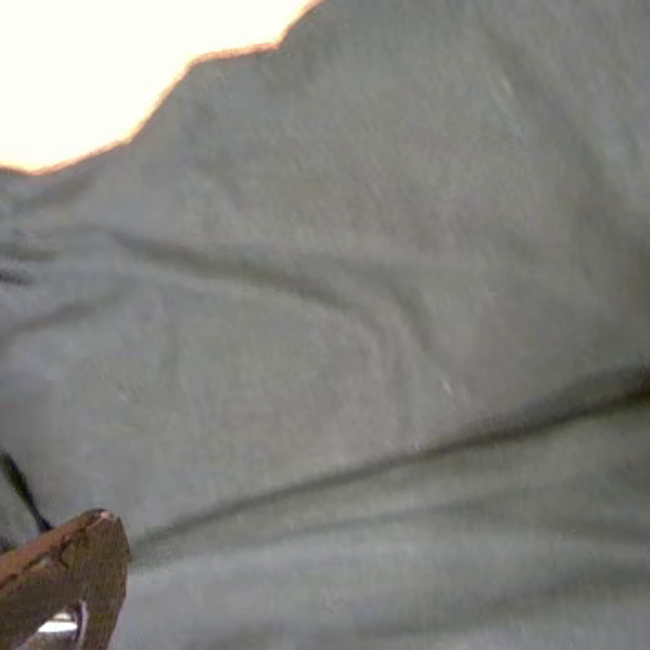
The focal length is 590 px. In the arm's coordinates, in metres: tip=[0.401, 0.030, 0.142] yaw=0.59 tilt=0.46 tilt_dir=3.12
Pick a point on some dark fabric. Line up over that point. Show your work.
Dark fabric: pixel (397, 331)
Going straight down, the gripper lands at: (548, 355)
Gap right in the image ≈ -0.064 m
Gap up in the image ≈ 0.005 m
Image right, in the arm's axes = (cos(yaw), sin(yaw)) = (cos(0.59), sin(0.59)) = (0.831, 0.556)
Image up, in the arm's axes = (-sin(yaw), cos(yaw)) = (-0.556, 0.831)
Move = gap right × image right + gap up × image up = -0.064 × (0.831, 0.556) + 0.005 × (-0.556, 0.831) = (-0.056, -0.031) m
Goal = tip + move = (0.401, 0.030) + (-0.056, -0.031) = (0.345, -0.001) m
Length of the move = √((-0.056)² + (-0.031)²) = 0.064 m
Lined up to begin with (within 0.02 m)? 0.064 ≥ 0.02, so no
